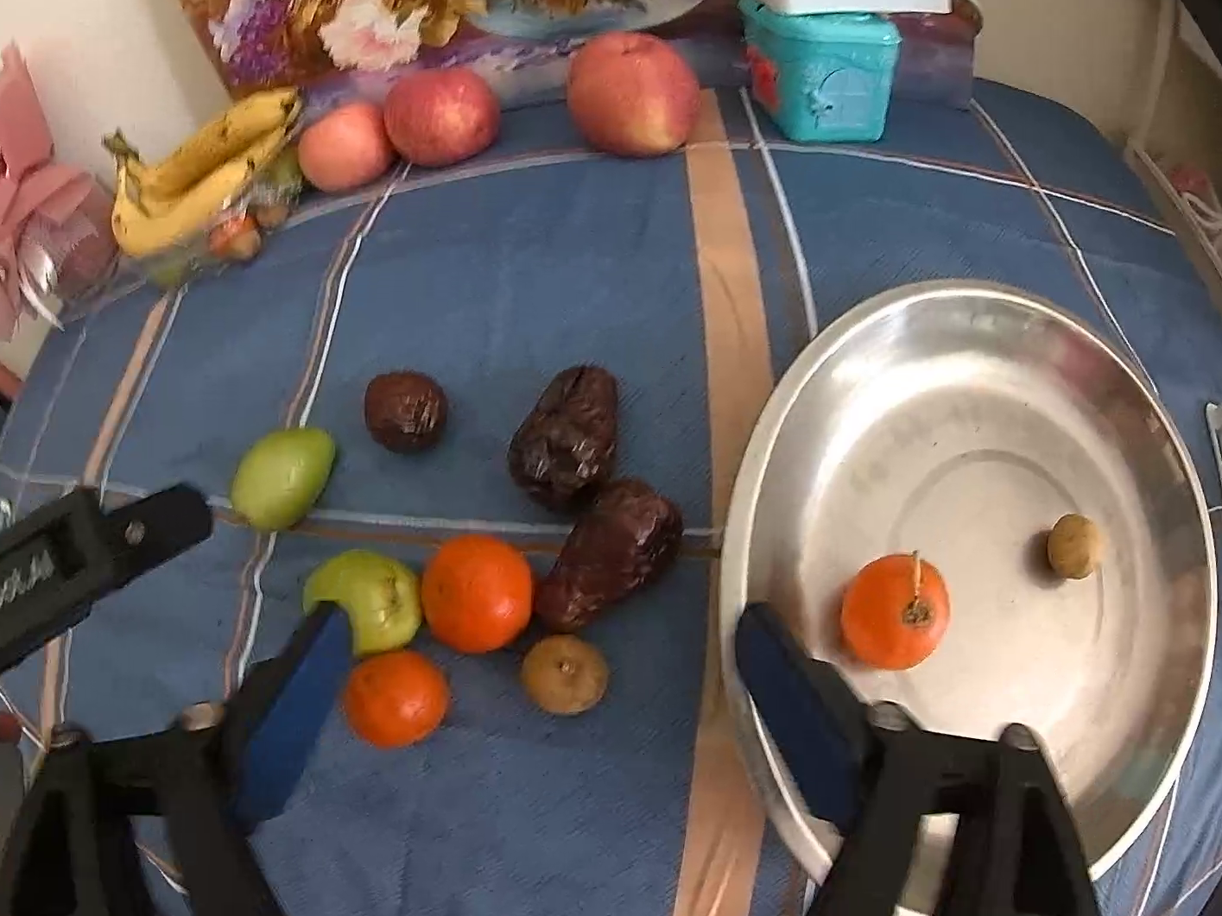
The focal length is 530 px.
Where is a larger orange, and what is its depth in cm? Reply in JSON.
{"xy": [477, 593], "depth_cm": 15.6}
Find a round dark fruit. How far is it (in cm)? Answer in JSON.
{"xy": [405, 412], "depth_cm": 19.7}
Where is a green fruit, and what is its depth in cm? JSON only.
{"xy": [369, 599], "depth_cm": 16.1}
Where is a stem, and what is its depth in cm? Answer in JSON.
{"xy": [917, 578], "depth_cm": 11.9}
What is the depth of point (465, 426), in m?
0.215
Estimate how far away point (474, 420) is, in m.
0.215
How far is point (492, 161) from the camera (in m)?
0.291
